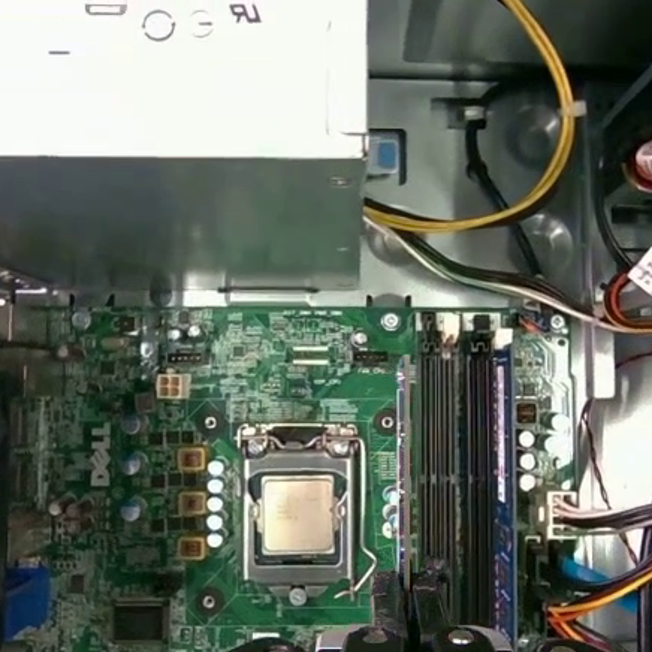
> For a 2 cm opening, is the CPU socket at column 304, row 471 narrow enough? Format: JSON
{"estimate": false}
> Give an estimate of the overall length of the CPU socket at column 304, row 471. Give it in cm. Format: JSON
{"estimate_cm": 6.7}
> Estimate how far from the lens the CPU socket at column 304, row 471 is. Give it in cm. Format: JSON
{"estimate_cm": 24.8}
> How far back from the lens is the green motherboard at column 220, row 461, in cm? Format: JSON
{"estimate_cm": 24.5}
